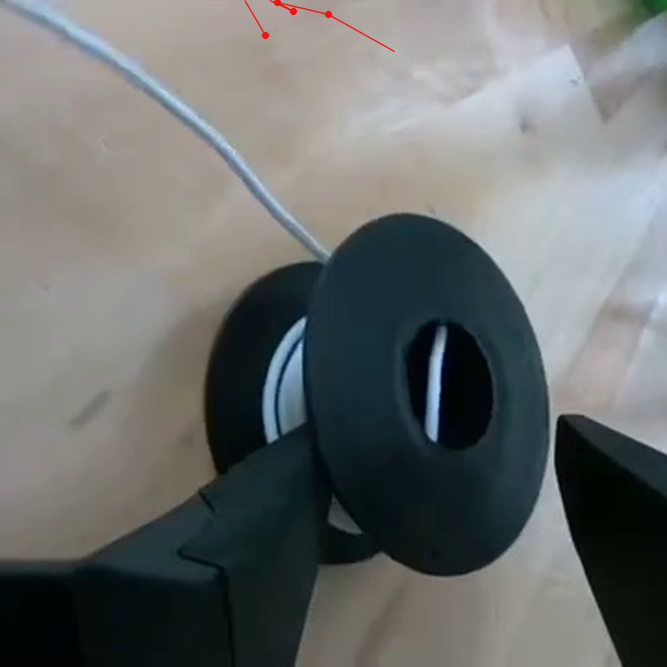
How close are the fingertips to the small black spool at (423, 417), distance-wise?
0.7 cm
